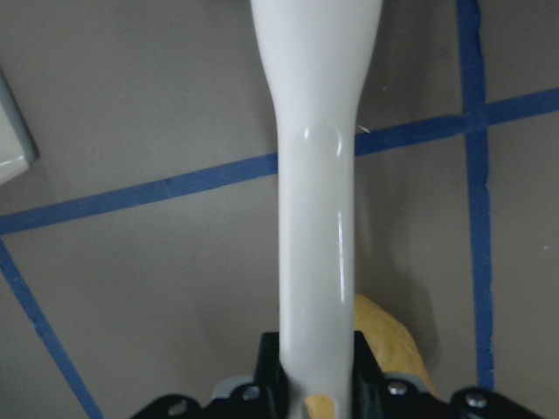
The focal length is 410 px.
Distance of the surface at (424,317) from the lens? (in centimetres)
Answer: The camera is 21.7 centimetres from the surface at (424,317).
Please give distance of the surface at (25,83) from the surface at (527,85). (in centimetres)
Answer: It's about 21.2 centimetres.
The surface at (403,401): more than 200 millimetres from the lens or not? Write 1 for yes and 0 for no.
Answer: 0
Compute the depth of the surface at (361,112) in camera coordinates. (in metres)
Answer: I'd say 0.174 metres.
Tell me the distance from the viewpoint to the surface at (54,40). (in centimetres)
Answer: Its depth is about 16.5 centimetres.
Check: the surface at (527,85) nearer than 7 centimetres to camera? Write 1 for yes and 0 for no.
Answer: 0
